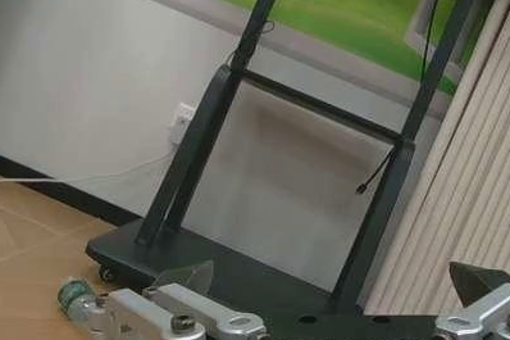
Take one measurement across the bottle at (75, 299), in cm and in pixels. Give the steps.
Physical span: about 7.2 cm
Edges: (67, 316), (85, 281)
Apparent span = sqrt((85 - 67)^2 + (316 - 281)^2) = 39 px
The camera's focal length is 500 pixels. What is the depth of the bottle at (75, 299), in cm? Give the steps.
Distance from the camera = focal length * physical span / apparent span = 500 * 7.2 / 39 = 92.3 cm
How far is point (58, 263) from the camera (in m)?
1.164
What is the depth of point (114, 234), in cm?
124.6
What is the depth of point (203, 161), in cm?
144.0
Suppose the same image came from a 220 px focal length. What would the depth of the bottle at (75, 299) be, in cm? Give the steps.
Distance from the camera = focal length * physical span / apparent span = 220 * 7.2 / 39 = 40.6 cm
